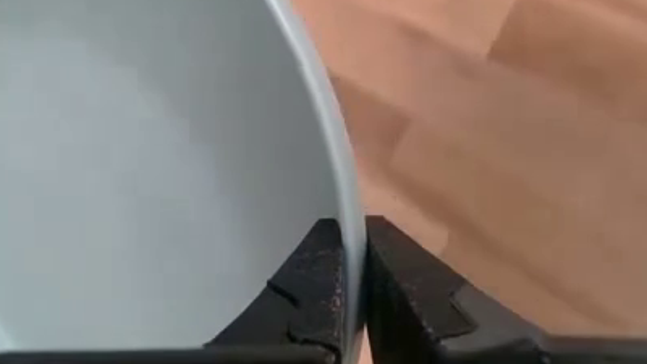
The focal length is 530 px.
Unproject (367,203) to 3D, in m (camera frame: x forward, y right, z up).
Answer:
(0.302, 0.025, -0.012)

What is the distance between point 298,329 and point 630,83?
0.783ft

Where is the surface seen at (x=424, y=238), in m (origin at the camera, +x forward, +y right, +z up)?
(0.286, 0.054, -0.030)

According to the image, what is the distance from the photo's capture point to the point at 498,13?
0.272m

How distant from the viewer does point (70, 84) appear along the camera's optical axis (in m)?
0.146

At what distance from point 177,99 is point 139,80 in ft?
0.044

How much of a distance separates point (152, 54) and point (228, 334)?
91 millimetres

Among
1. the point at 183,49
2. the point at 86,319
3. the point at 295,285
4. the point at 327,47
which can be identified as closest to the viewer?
the point at 295,285

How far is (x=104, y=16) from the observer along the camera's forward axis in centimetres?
13.3

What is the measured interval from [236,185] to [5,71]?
86 mm

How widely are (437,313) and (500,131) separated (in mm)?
219

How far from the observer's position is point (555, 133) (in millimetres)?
257

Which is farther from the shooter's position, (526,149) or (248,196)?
(526,149)

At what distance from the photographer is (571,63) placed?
0.255 m

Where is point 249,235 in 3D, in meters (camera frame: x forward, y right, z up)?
(0.131, -0.018, -0.013)

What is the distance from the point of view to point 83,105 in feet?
0.479

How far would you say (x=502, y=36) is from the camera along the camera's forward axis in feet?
0.888

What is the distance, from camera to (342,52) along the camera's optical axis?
315 mm

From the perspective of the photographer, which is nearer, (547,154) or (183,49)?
(183,49)

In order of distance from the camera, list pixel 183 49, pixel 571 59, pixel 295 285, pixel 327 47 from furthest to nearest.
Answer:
pixel 327 47, pixel 571 59, pixel 183 49, pixel 295 285

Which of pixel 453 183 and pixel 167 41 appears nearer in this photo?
pixel 167 41

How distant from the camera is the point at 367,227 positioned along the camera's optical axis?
0.101 metres

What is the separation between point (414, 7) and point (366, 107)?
6.3 centimetres
